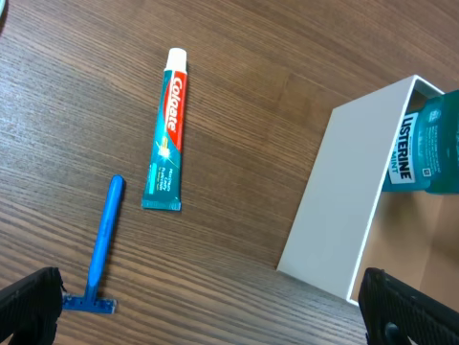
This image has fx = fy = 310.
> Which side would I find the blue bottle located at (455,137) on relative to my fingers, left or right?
right
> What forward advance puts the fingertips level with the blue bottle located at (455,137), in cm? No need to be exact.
13cm
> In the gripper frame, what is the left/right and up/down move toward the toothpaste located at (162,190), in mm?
left 43mm; down 60mm
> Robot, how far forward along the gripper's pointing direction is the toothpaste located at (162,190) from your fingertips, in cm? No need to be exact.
17cm
